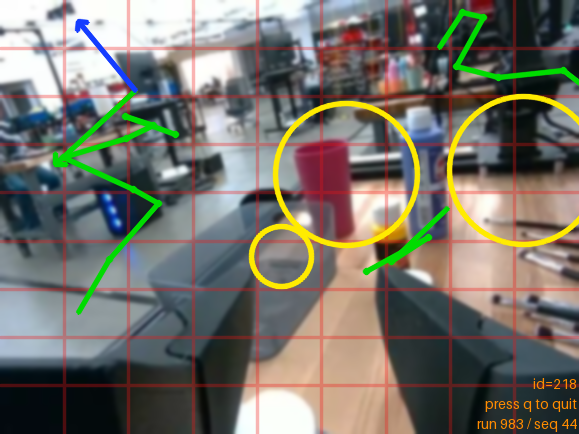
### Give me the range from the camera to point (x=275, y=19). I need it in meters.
It's roughly 5.21 m from the lens.

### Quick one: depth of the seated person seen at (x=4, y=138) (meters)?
Somewhere near 2.79 m.

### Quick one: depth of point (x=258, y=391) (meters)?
About 0.32 m from the camera.

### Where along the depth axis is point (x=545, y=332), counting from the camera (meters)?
0.31 m.

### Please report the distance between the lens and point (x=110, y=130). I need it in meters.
It's 3.31 m away.

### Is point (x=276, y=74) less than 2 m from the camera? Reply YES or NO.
NO

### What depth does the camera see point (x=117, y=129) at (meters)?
3.33 m from the camera.

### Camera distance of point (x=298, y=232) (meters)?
0.50 m from the camera.

